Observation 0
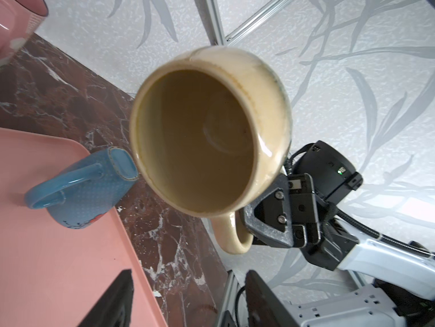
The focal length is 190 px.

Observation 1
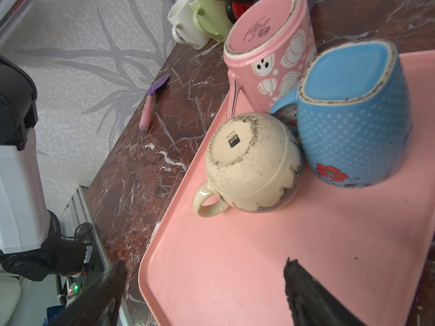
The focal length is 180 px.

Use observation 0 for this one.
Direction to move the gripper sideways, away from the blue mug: right.
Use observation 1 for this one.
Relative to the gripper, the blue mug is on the right.
